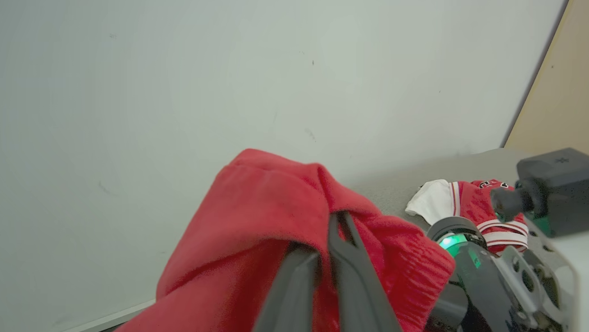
<question>What is the distance between the surface at (x=112, y=43) and the surface at (x=30, y=40), measured point to point?
[a] 93mm
[b] 166mm</question>
<answer>[a]</answer>
<question>From the camera, how far is the surface at (x=528, y=72)?
[a] 2045mm
[b] 1151mm
[c] 648mm</question>
<answer>[b]</answer>
<question>Depth difference? the surface at (x=229, y=103) vs. the surface at (x=30, y=40).
[a] 181mm
[b] 119mm
[c] 276mm</question>
<answer>[a]</answer>
<question>The surface at (x=329, y=83) — depth?
[a] 121mm
[b] 213mm
[c] 664mm
[d] 376mm</question>
<answer>[c]</answer>
<question>how far away is the surface at (x=329, y=83) from the surface at (x=143, y=79)
[a] 66mm
[b] 387mm
[c] 118mm
[d] 214mm</question>
<answer>[b]</answer>
<question>From the camera's point of view, which is nearer: the surface at (x=112, y=43) or the surface at (x=103, y=212)?
[a] the surface at (x=103, y=212)
[b] the surface at (x=112, y=43)</question>
<answer>[b]</answer>
